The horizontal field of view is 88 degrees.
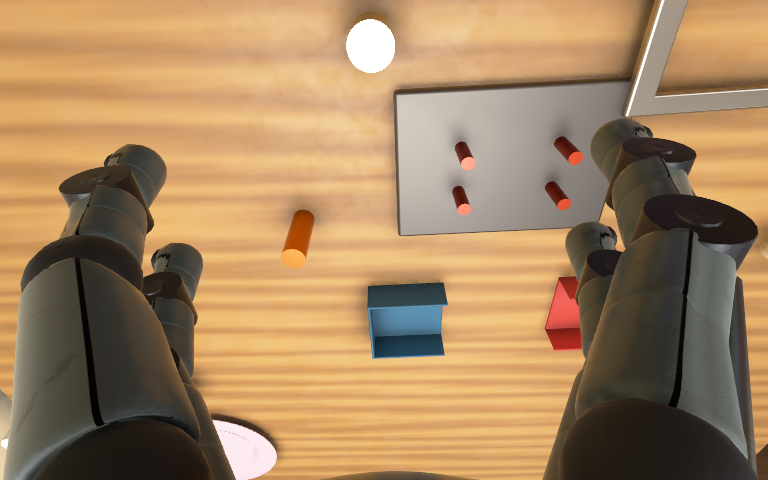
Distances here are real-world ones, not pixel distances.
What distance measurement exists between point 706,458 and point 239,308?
68.3cm

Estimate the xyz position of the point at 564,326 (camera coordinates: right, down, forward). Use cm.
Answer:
(31.1, 14.9, 69.2)

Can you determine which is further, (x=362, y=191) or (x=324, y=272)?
(x=324, y=272)

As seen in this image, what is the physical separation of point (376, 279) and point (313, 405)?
1.208 ft

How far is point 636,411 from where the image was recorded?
0.143 feet

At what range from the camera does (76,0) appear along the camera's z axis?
40.4 cm

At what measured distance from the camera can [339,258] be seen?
1.977 ft

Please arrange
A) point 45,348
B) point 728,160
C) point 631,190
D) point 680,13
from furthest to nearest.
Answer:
point 728,160 → point 680,13 → point 631,190 → point 45,348

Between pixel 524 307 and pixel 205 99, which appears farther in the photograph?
pixel 524 307

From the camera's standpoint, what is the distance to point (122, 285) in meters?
0.068

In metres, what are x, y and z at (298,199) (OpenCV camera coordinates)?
(-0.115, -0.055, 0.542)

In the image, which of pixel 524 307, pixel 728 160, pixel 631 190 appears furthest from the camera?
pixel 524 307

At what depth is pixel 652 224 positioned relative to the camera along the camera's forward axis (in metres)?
0.073

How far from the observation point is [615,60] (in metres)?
0.445

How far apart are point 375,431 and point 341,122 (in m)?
0.699

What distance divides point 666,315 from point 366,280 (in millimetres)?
582

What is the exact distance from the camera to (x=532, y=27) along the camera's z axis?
1.393 ft

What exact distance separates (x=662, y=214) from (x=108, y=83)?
549 mm

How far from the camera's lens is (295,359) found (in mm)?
740

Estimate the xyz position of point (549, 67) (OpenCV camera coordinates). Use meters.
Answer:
(0.185, -0.193, 0.448)

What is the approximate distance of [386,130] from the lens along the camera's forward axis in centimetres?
48.8

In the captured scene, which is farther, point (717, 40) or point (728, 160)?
point (728, 160)

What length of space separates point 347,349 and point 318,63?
0.484 metres
